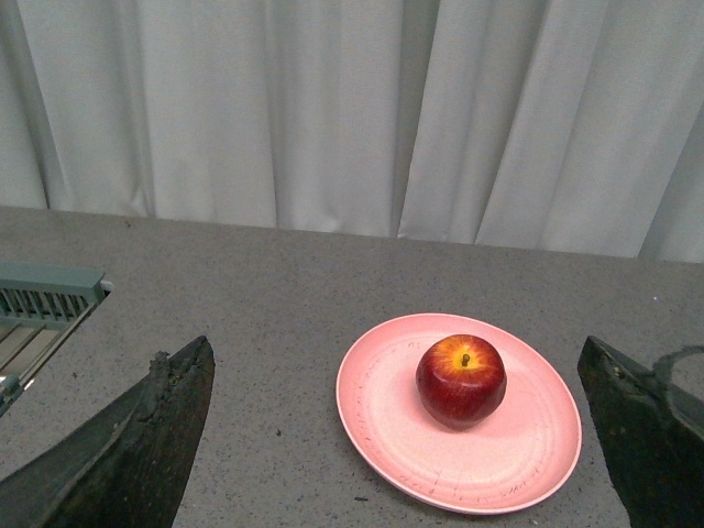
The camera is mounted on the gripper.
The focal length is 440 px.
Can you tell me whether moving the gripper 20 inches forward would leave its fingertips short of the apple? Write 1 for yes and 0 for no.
0
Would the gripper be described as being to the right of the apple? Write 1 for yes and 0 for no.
0
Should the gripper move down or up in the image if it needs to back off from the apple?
up
